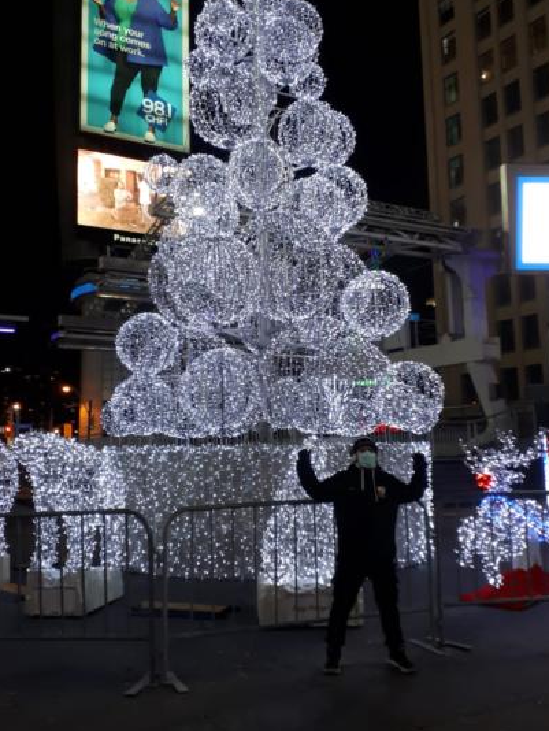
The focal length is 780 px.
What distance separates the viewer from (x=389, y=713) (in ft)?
15.1

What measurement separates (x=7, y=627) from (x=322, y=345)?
4587 mm

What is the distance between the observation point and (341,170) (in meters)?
9.22

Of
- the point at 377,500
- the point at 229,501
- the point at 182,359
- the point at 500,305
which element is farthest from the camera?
the point at 500,305

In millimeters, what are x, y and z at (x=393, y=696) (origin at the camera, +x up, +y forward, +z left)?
(-2039, 4901, -735)

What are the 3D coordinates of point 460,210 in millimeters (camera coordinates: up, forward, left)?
(9496, 47443, -11370)

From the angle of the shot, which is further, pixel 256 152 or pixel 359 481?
pixel 256 152

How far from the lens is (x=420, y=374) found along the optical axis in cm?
960

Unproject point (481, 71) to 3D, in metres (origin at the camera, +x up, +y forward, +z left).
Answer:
(17.92, 47.12, -12.62)

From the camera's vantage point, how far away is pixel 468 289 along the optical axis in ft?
87.6

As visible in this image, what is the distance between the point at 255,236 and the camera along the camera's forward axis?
32.3 ft

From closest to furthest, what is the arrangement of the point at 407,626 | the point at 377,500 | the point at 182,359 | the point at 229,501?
the point at 377,500 < the point at 407,626 < the point at 229,501 < the point at 182,359

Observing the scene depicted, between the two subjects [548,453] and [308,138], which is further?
[548,453]

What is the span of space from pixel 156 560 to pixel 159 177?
458 cm

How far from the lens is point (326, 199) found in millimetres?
8893

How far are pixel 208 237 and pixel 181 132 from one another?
26637 millimetres

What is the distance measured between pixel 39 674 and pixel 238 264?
4.67 meters

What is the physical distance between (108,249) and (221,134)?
2438 cm

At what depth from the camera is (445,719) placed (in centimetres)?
449

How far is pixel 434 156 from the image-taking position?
49.5 metres

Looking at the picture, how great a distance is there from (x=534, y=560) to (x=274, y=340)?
12.5 ft

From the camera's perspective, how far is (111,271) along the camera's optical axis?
23.0 metres

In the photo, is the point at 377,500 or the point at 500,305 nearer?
the point at 377,500
